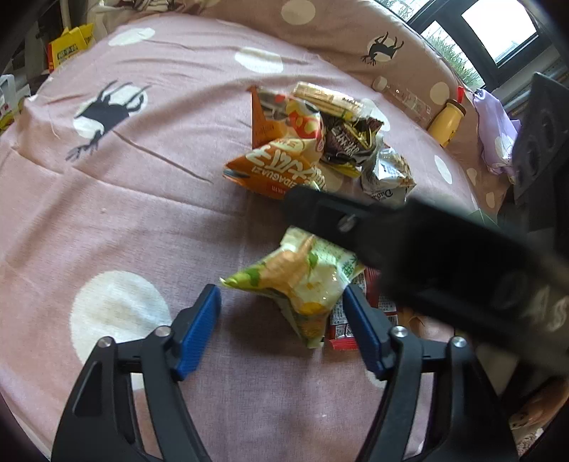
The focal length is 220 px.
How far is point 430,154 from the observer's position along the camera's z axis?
0.358m

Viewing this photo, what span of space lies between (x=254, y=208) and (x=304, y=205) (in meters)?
0.071

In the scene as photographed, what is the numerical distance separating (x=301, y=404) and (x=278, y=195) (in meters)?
0.144

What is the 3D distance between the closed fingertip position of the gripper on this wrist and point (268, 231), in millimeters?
43

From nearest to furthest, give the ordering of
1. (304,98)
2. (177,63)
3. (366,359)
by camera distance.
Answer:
(366,359) → (304,98) → (177,63)

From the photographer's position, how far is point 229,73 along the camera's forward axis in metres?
0.194

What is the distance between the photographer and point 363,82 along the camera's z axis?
37.8 centimetres

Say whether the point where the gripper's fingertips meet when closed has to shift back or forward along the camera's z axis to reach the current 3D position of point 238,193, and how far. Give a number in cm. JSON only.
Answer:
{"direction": "forward", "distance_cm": 2.3}

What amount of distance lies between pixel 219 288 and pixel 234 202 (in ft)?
0.197

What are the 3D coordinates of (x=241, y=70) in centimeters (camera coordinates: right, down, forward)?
(-5.2, -19.2, 20.4)

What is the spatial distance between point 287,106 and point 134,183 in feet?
0.387

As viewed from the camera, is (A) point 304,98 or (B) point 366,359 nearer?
(B) point 366,359

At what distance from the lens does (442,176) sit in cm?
34.7

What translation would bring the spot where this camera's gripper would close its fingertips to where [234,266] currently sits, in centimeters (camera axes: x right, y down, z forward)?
(-3.2, -1.4, 0.4)

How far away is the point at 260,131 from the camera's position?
147mm

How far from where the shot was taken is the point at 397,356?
60 millimetres

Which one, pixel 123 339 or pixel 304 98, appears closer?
pixel 123 339

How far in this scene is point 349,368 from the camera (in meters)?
0.137

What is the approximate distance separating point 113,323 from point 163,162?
11.4 centimetres

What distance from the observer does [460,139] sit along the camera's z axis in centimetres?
44.9

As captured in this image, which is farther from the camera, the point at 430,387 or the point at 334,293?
the point at 430,387

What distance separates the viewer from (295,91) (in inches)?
5.72

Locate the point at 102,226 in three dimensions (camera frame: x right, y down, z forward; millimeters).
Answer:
(-115, -4, 102)

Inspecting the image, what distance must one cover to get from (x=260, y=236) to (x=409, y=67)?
0.551m

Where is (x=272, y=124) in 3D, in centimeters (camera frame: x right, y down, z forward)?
(-0.9, -7.6, 14.0)

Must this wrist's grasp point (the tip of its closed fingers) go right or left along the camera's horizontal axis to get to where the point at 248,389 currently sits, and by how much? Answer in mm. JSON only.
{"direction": "left", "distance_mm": 22}

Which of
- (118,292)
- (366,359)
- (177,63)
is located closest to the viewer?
(366,359)
